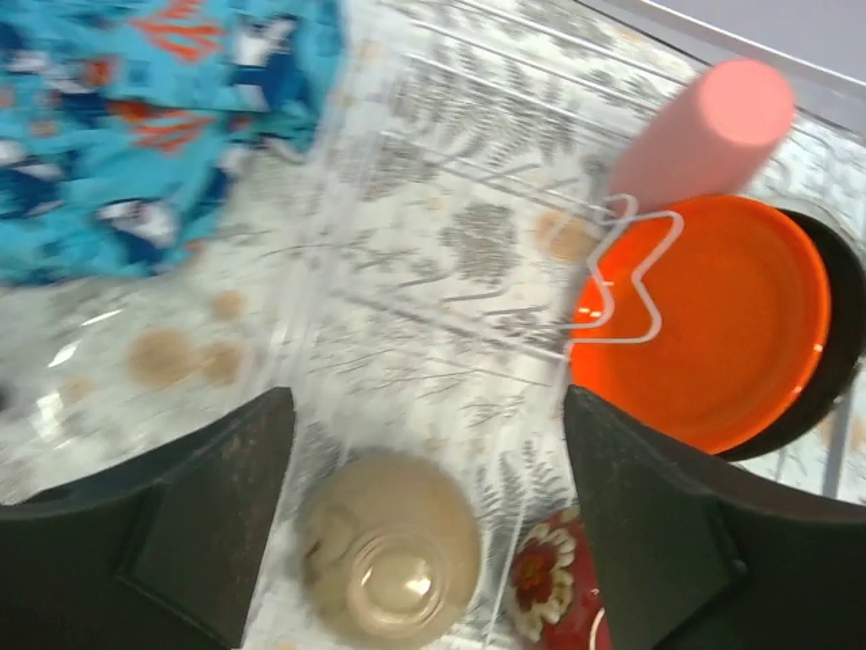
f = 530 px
Would the blue patterned cloth at (140, 102) be described as being to the right of the gripper? (yes/no)
no
To end up at the glossy round black dish at (840, 362), should the blue patterned cloth at (140, 102) be nudged left or right?
right
To get the pink cup to the glossy round black dish at (840, 362), which way does it have to go in the frame: down or up?
down
Left or right: which way does the pink cup travel to reach the blue patterned cloth at (140, 102) in this shot?
left
In the image, is the blue patterned cloth at (140, 102) down or up with respect to the glossy round black dish at (840, 362)?
up
